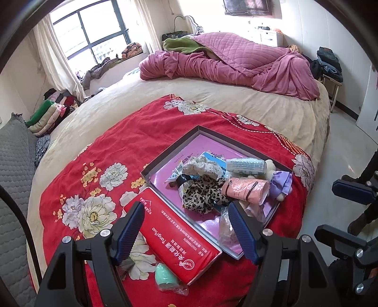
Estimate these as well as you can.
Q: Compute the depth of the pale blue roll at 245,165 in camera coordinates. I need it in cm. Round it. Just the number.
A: 26
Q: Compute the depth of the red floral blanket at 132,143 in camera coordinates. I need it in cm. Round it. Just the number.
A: 51
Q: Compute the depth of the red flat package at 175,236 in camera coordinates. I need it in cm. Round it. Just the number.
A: 20
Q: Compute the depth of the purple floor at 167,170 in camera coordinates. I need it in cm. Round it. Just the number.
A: 38
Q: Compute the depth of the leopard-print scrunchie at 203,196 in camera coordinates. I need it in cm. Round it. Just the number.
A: 28
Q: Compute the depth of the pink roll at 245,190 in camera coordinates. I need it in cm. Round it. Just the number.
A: 22
